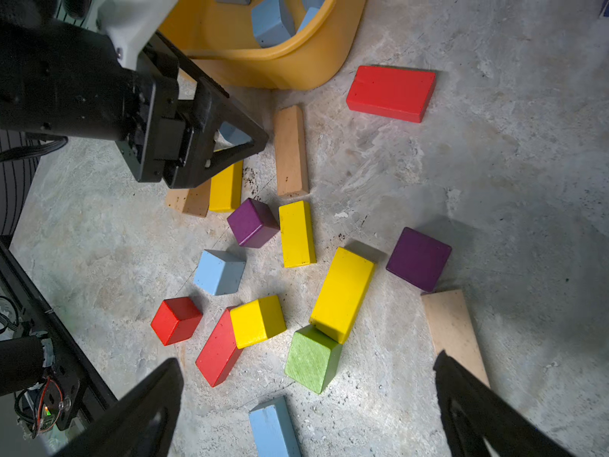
How far back from the lens is the blue cube @ x=219, y=272 (centimetres)? Number only. 22.1
please estimate depth for the spot at x=385, y=292
[centimetres] Number only. 19.3
Seen from the camera, which is farther off, the long blue brick @ x=273, y=429 or the spot at x=136, y=230? spot at x=136, y=230
Quick check: how far is the blue cube @ x=219, y=272 from the long blue brick @ x=273, y=429 (centimetres)? Number only. 12.2
Distance of the spot at x=265, y=337 from the lens (centimetres)? Number only. 19.9
What's farther from the viewpoint: the spot at x=308, y=429 or the spot at x=228, y=389? spot at x=228, y=389
Let me know the depth of the spot at x=374, y=123. [centimetres] Number only. 21.1
